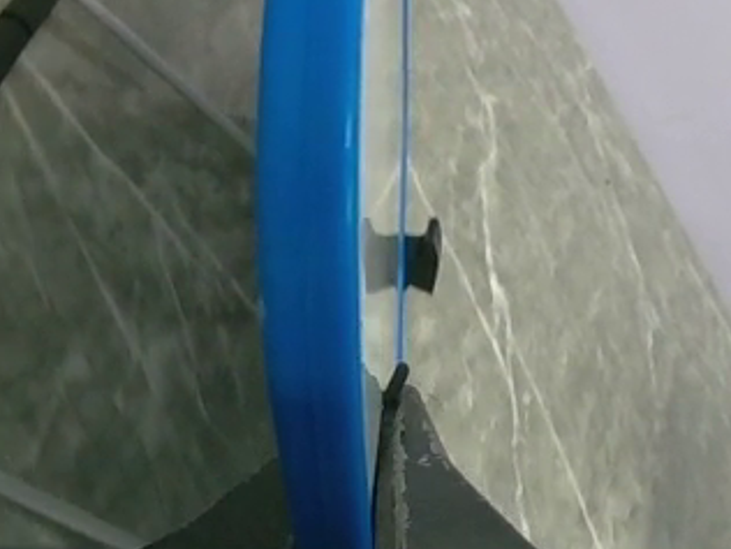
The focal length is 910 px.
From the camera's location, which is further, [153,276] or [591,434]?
[591,434]

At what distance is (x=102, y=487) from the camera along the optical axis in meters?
0.23

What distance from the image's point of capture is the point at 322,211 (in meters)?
0.06

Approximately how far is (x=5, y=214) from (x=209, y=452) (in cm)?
8.4

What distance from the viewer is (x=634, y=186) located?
0.69 metres

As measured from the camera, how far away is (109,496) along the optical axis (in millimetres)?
227

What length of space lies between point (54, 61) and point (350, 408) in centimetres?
23.7

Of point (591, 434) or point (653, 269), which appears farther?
point (653, 269)

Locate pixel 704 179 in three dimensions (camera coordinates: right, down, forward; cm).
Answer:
(29.8, -8.3, 78.4)

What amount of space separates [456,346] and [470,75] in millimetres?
200

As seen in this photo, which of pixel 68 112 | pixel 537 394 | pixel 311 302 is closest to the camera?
pixel 311 302

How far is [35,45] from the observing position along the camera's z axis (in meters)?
0.27

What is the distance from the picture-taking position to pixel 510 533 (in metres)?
0.09

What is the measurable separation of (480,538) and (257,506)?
0.02 metres

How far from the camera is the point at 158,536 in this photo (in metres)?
0.23

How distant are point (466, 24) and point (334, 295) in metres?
0.51

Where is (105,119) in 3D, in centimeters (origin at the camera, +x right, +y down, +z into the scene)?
(-7.9, -4.7, 28.0)

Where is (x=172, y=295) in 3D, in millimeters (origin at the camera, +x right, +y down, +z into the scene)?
(-57, 6, 272)

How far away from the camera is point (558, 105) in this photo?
62.3cm

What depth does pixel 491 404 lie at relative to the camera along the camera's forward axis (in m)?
0.39

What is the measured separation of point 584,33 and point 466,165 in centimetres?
37.5

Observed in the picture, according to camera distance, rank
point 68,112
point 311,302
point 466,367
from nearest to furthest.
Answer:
point 311,302
point 68,112
point 466,367

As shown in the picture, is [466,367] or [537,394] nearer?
[466,367]
